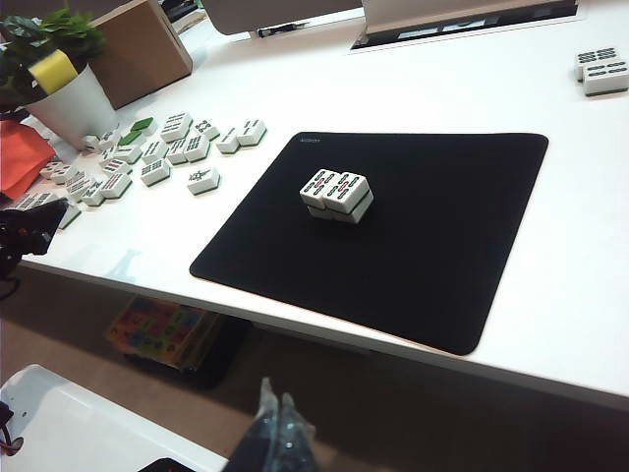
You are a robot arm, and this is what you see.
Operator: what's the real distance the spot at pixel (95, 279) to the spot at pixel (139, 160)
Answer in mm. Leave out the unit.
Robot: 287
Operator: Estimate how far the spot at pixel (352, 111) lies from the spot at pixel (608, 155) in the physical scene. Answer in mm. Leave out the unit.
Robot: 359
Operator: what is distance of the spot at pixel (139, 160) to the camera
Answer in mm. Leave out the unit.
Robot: 850
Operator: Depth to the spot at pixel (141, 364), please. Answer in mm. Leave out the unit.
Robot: 1559
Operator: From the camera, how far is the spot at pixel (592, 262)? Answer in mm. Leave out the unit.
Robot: 384
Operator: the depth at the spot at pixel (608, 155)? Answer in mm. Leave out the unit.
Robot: 454
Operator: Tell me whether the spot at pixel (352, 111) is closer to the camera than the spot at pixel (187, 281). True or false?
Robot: false
